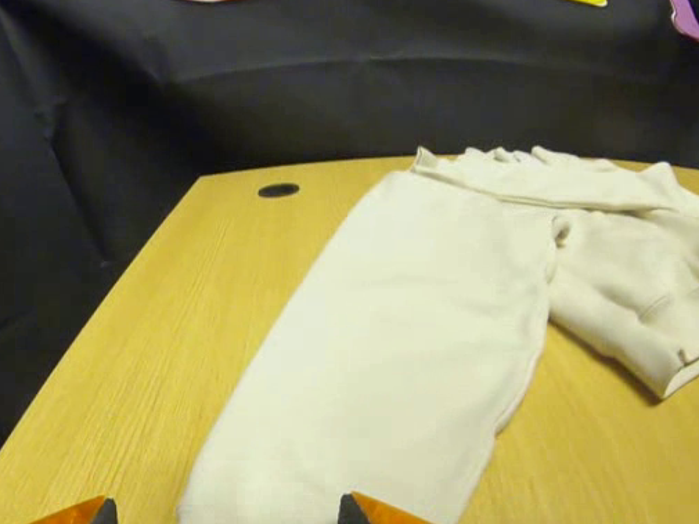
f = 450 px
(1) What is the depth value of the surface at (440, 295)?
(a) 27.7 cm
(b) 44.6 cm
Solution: (a)
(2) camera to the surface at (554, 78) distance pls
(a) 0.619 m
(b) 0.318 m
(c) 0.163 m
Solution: (a)
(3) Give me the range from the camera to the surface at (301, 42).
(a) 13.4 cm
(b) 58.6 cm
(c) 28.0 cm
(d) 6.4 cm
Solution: (b)
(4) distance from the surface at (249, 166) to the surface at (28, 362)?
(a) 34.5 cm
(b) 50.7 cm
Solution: (b)
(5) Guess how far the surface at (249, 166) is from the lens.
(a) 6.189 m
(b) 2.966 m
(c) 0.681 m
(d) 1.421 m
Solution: (c)
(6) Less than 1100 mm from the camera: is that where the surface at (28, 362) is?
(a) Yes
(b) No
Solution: (a)
